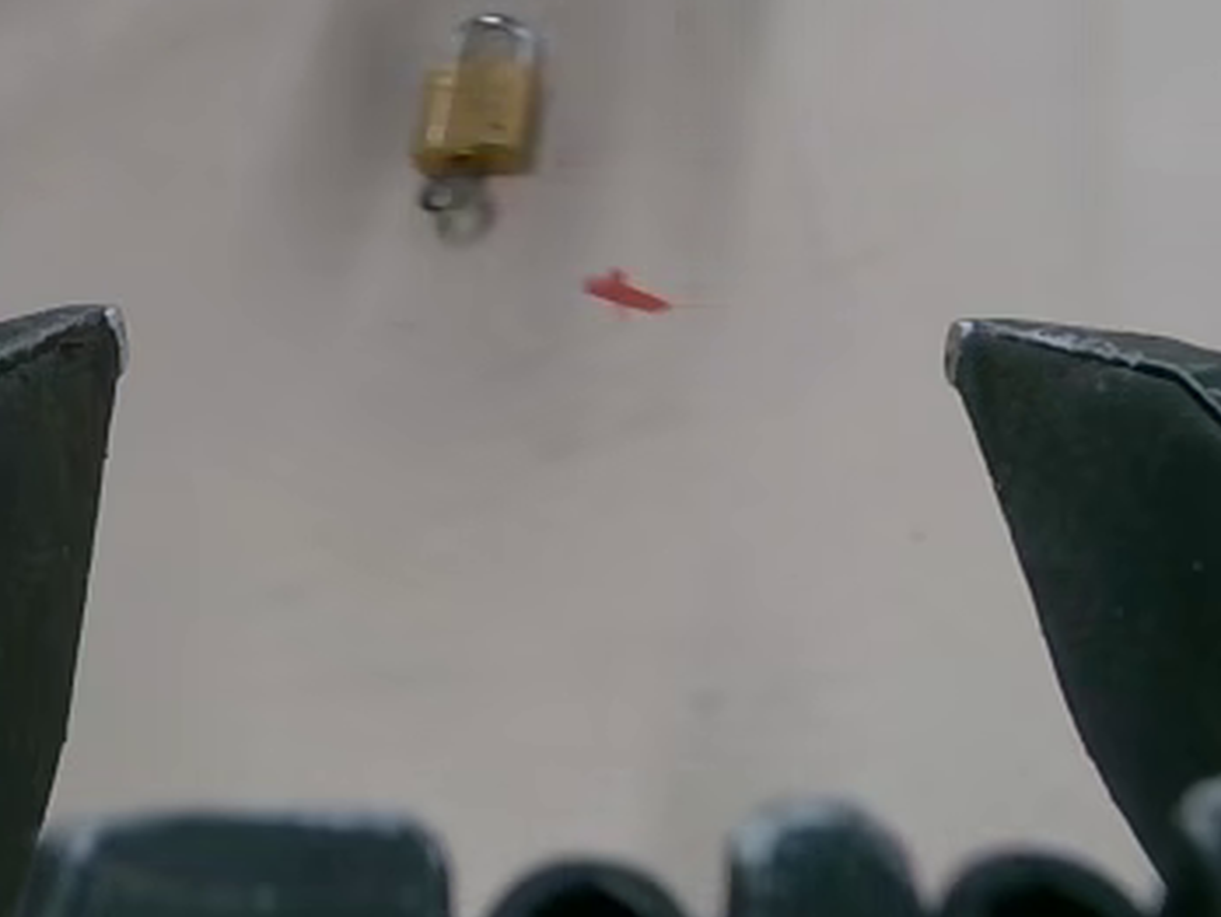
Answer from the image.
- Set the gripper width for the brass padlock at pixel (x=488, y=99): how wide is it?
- 2.3 cm
